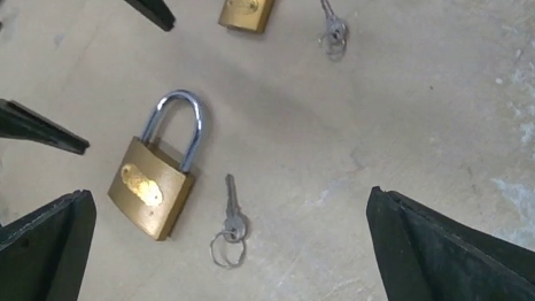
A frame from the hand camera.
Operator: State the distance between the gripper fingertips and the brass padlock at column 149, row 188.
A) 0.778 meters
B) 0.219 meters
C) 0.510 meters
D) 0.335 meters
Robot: B
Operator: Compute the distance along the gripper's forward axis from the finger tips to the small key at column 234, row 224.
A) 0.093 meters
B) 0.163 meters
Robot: A
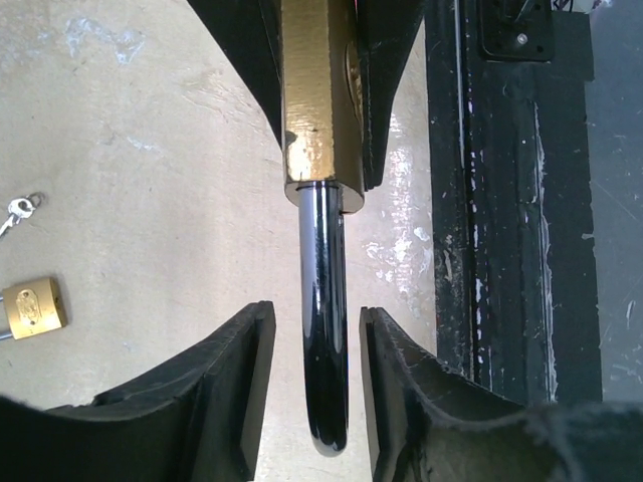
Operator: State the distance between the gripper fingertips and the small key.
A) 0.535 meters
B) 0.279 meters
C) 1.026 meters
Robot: B
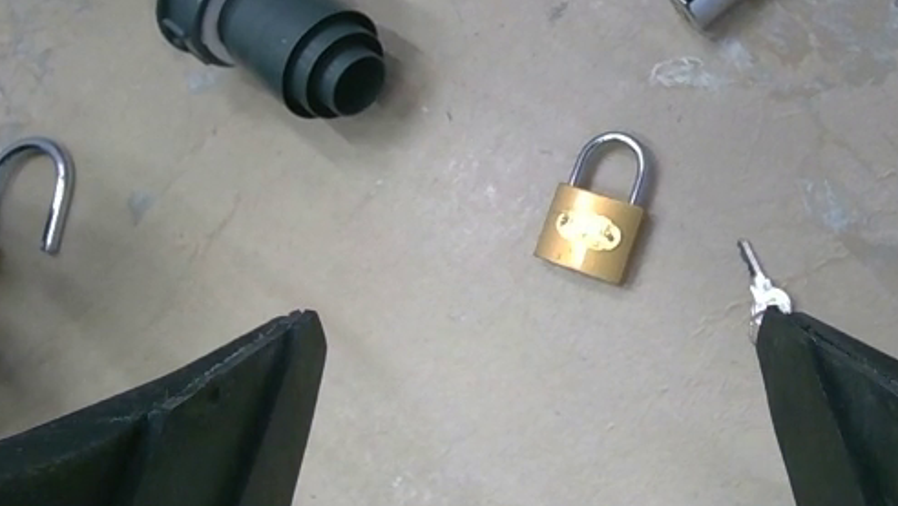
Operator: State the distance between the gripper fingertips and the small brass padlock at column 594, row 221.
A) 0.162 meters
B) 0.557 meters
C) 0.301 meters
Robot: A
